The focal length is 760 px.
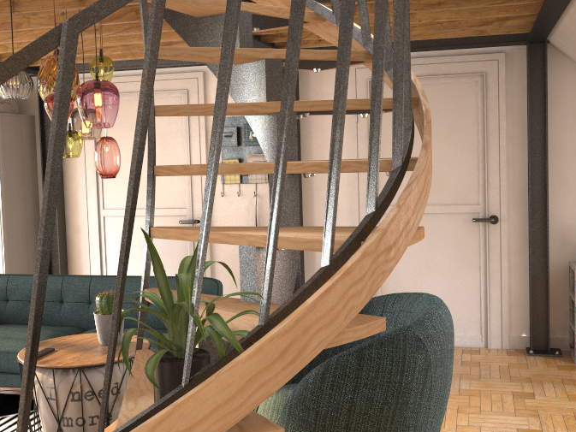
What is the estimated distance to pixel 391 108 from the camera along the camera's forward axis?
9.44 ft

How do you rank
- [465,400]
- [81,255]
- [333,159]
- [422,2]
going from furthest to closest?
1. [81,255]
2. [465,400]
3. [422,2]
4. [333,159]

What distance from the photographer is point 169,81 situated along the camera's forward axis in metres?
6.48

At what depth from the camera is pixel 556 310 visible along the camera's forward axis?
233 inches

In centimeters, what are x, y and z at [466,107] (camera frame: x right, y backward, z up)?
(139, -593, 85)

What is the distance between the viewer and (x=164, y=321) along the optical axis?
6.73ft

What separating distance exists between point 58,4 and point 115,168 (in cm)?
91

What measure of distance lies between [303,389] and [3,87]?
7.42 feet

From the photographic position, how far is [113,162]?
4131 mm

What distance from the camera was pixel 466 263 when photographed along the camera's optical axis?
238 inches

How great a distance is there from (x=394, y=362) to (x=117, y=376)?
1.53 m

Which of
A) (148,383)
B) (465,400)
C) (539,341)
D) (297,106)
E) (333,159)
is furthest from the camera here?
(539,341)

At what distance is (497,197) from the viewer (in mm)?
5912

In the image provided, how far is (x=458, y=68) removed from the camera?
5.89 m

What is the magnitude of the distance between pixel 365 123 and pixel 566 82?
5.04 feet

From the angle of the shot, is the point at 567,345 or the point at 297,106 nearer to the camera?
the point at 297,106

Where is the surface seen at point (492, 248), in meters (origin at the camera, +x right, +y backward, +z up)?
(1.60, -5.96, -0.25)

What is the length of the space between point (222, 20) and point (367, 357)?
155 centimetres

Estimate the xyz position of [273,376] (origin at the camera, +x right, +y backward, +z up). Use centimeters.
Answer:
(-4, -194, -41)

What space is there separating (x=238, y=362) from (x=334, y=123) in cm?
72

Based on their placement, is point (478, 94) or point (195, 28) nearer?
point (195, 28)

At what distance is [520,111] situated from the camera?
584 cm
